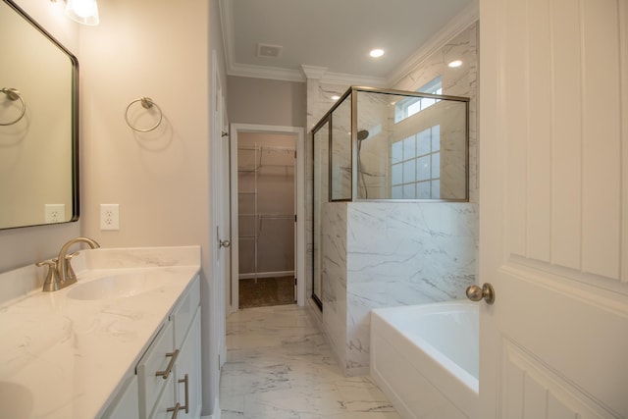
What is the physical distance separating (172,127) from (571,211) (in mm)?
1566

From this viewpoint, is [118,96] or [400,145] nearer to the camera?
[118,96]

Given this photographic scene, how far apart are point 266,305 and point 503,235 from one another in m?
2.90

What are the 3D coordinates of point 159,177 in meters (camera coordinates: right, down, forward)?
(-0.78, -0.16, 1.38)

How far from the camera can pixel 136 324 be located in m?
0.71

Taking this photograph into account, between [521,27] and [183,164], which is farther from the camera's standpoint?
[183,164]

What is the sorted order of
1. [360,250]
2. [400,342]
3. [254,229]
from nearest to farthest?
[400,342], [360,250], [254,229]

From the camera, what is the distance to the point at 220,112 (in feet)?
6.42

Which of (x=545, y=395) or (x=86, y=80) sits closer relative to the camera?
(x=545, y=395)

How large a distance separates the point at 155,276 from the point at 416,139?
2212mm

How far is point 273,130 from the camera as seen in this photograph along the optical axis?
10.2 feet

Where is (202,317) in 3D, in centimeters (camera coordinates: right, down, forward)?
(-59, 57, 145)

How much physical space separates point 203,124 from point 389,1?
174cm

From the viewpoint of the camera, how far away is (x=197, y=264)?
140 centimetres

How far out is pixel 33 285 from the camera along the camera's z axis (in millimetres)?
991

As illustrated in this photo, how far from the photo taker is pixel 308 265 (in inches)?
126

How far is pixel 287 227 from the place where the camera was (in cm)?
451

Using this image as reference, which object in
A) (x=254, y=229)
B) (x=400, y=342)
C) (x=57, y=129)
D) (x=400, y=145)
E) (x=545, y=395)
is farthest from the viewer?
(x=254, y=229)

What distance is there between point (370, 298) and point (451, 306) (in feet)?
2.01

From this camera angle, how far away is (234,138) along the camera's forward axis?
2.97m

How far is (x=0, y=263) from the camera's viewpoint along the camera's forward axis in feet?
2.89

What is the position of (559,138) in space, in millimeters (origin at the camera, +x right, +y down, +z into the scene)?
(550, -158, 611)

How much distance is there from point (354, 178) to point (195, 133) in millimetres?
1168
